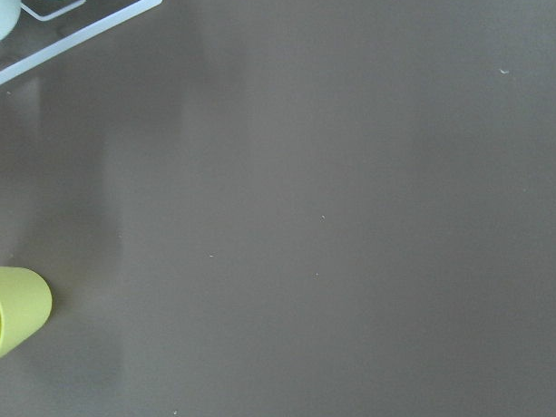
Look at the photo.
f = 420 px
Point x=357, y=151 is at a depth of 359 millimetres.
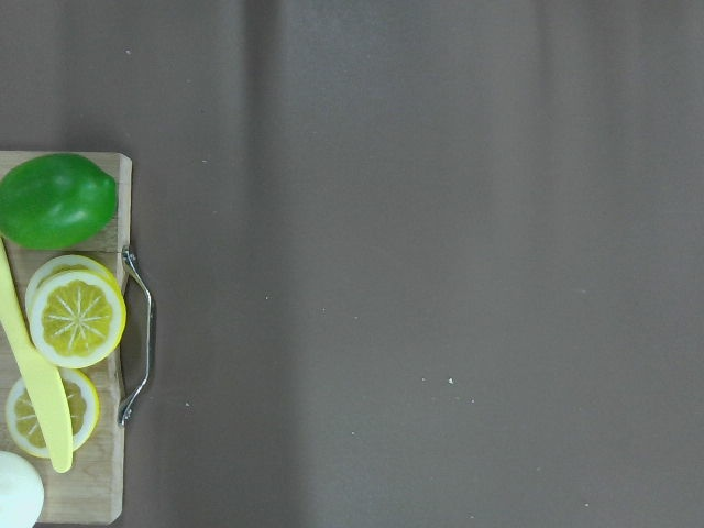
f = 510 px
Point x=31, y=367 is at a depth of 312 millimetres.
